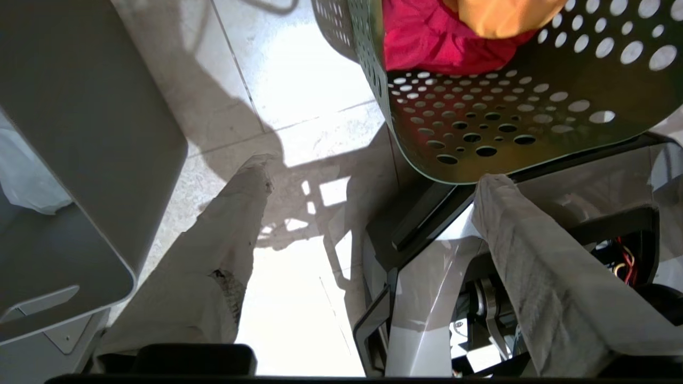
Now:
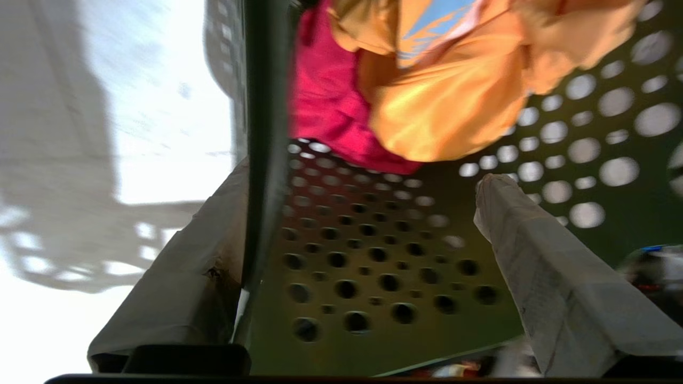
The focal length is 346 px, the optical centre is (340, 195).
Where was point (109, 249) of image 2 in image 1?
[287, 208]
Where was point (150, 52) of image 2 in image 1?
[289, 44]
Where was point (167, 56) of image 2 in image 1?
[300, 44]
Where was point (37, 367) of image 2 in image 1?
[255, 313]
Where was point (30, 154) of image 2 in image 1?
[232, 139]
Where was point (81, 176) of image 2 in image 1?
[262, 150]
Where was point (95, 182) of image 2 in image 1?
[271, 153]
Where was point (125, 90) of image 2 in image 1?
[279, 77]
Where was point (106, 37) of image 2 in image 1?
[262, 42]
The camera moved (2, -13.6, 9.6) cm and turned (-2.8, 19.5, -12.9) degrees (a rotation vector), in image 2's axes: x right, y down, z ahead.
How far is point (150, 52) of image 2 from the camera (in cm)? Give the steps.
Match in image 1: (289, 44)
Lens distortion: small
Corrected for the turn = (289, 44) rotated by (2.8, -19.5, 12.9) degrees = (199, -16)
Parallax in y = -16 - 52 = -68 px
Pixels from centre = -16 - 195 = -211 px
Depth = (focal length * move down - pixels from centre * move ahead) / parallax = (346 * (-13.6) - (-211) * 9.6) / (-68) = (-4705.6 - (-2025.6)) / (-68) = -2680 / (-68) = 39.4 cm
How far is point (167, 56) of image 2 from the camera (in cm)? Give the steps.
Match in image 1: (300, 44)
Lens distortion: small
Corrected for the turn = (300, 44) rotated by (2.8, -19.5, 12.9) degrees = (212, -11)
Parallax in y = -11 - 56 = -67 px
Pixels from centre = -11 - 195 = -206 px
Depth = (focal length * move down - pixels from centre * move ahead) / parallax = (346 * (-13.6) - (-206) * 9.6) / (-67) = (-4705.6 - (-1977.6)) / (-67) = -2728 / (-67) = 40.7 cm
